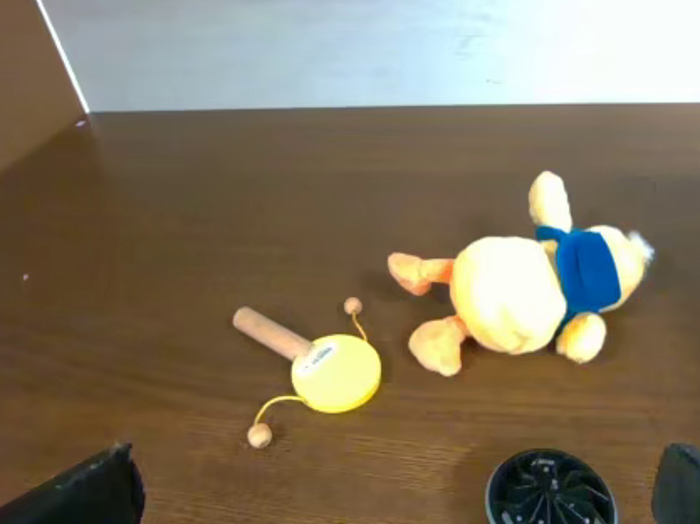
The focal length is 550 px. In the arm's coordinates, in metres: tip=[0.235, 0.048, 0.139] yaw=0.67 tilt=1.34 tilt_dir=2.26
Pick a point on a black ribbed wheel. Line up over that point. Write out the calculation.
Black ribbed wheel: at (551, 503)
Going straight down, the gripper lands: below the image
Gap right in the image ~ 0.050 m
Gap up in the image ~ 0.061 m
Image right, in the arm's axes = (cos(yaw), sin(yaw)) = (cos(0.67), sin(0.67)) = (0.784, 0.621)
Image up, in the arm's axes = (-sin(yaw), cos(yaw)) = (-0.621, 0.784)
Move = gap right * image right + gap up * image up = 0.050 * (0.784, 0.621) + 0.061 * (-0.621, 0.784) = (0.001, 0.079) m
Goal = tip + move = (0.235, 0.048) + (0.001, 0.079) = (0.236, 0.127) m
Length of the move = sqrt(0.001**2 + 0.079**2) = 0.079 m
Lined up before the move (within 0.02 m)? 0.079 >= 0.02, so no
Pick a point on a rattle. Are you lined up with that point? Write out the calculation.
Rattle: at (334, 363)
Going straight down, the gripper lands: below the image
Gap right in the image ~ -0.050 m
Gap up in the image ~ 0.157 m
Image right, in the arm's axes = (cos(yaw), sin(yaw)) = (cos(0.67), sin(0.67)) = (0.784, 0.621)
Image up, in the arm's axes = (-sin(yaw), cos(yaw)) = (-0.621, 0.784)
Move = gap right * image right + gap up * image up = -0.050 * (0.784, 0.621) + 0.157 * (-0.621, 0.784) = (-0.137, 0.092) m
Goal = tip + move = (0.235, 0.048) + (-0.137, 0.092) = (0.098, 0.140) m
Length of the move = sqrt((-0.137)**2 + 0.092**2) = 0.165 m
Lined up (within 0.02 m)? 0.165 >= 0.02, so no
